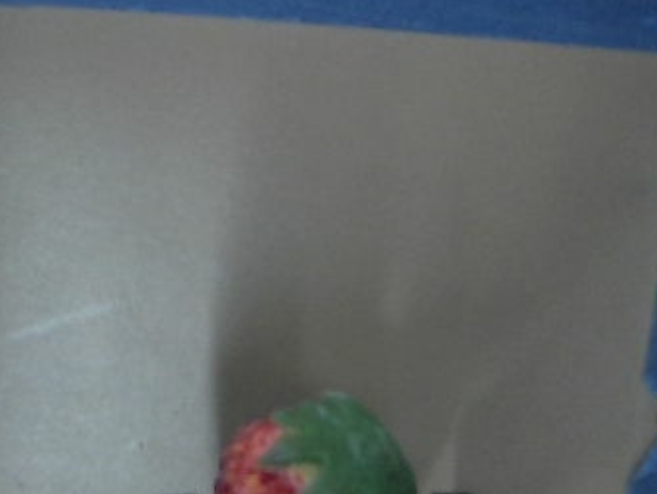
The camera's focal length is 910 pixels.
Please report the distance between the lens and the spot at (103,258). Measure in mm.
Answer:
160 mm.
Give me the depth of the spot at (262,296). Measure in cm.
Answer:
16.0 cm.
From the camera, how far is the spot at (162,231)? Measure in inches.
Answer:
6.3 in.
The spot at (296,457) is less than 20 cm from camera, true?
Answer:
Yes.
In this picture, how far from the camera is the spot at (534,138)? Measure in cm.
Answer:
15.6 cm.
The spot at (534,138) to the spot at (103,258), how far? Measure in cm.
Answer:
7.7 cm.
